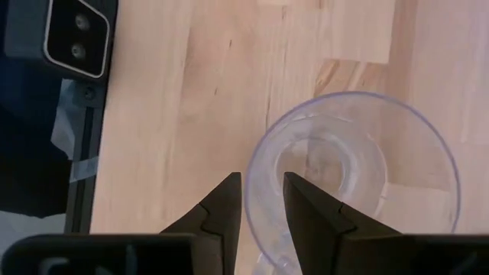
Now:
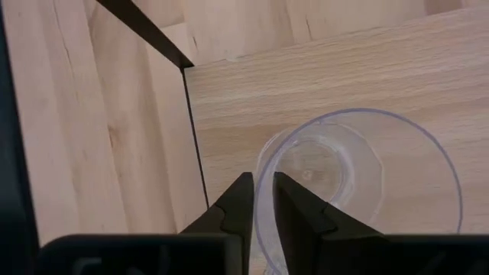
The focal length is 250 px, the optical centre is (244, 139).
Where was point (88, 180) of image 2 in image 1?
out of view
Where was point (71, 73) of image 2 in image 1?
[262, 196]
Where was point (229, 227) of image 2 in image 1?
on the gripper
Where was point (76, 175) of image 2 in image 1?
out of view
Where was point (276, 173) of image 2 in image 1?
on the gripper
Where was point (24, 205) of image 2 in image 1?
out of view
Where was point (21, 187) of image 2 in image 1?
out of view
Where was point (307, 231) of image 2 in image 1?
on the gripper
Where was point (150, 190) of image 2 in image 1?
out of view
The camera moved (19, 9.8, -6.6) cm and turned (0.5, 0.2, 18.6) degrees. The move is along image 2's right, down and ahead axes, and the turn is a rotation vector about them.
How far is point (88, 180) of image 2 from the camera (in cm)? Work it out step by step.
In image 1: out of view, so can't triangulate
Estimated depth: about 23.5 cm
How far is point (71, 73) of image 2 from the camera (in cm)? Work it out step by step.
In image 1: (262, 196)
Lens distortion: small
With the camera's turn undone = (262, 196) rotated by (-0.5, -0.2, -18.6) degrees = (279, 190)
Parallax in x = 279 - 71 = 208 px
Pixels from centre = 279 - 244 = 35 px
Depth = (focal length * move right - pixels from centre * move ahead) / parallax = (250 * 19 - 35 * (-6.6)) / 208 = (4750 - (-231)) / 208 = 4981 / 208 = 23.9 cm
